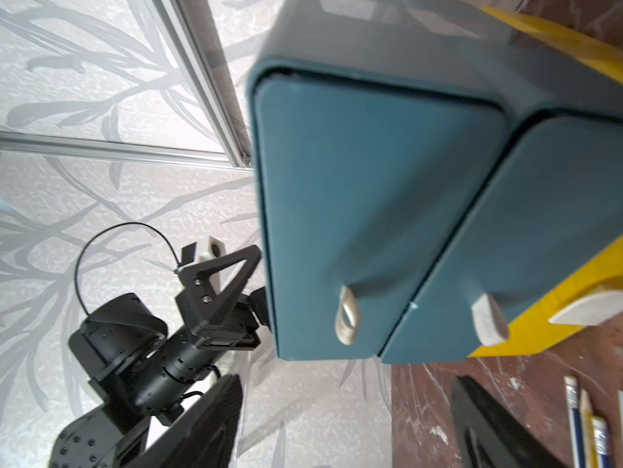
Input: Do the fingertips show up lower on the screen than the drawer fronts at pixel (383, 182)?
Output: yes
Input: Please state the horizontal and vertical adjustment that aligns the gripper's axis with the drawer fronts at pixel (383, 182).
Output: right by 0.012m, up by 0.064m
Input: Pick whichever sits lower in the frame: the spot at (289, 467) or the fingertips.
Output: the spot at (289, 467)
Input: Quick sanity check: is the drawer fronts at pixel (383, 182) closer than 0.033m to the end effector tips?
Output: no
